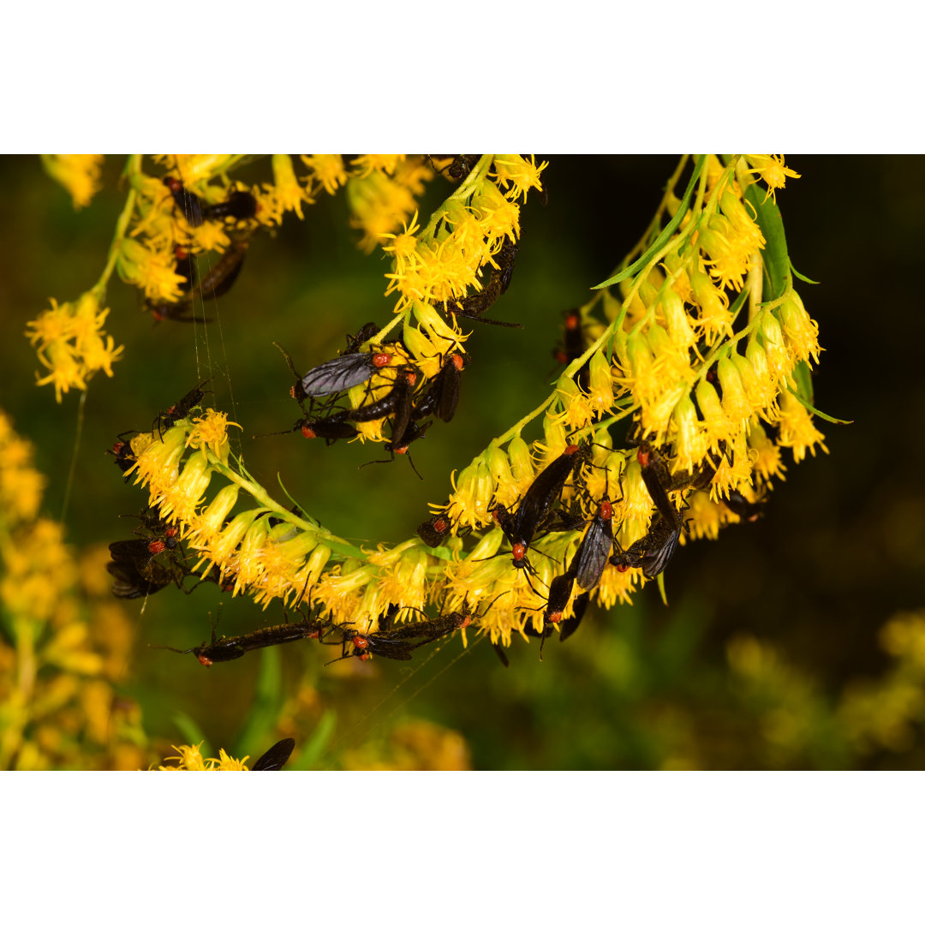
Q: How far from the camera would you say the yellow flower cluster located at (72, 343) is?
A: It's roughly 115 millimetres from the lens.
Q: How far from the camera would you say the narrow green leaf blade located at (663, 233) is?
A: It's roughly 94 millimetres from the lens.
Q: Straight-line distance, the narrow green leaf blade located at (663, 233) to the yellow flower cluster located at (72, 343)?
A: It's about 55 millimetres.
